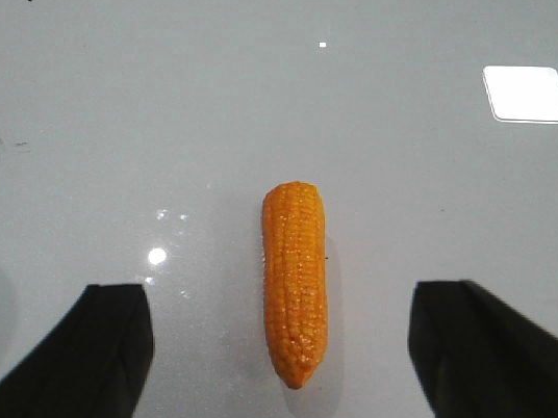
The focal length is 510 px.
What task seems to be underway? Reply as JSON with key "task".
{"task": "picking up a toy corn cob"}

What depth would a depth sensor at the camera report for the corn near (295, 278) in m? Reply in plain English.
0.318 m, roughly.

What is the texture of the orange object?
It is covered in small, rounded bumps like kernels.

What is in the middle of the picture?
It looks like an orange corn cob, probably a toy.

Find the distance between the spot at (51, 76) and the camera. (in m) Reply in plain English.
Its depth is about 0.486 m.

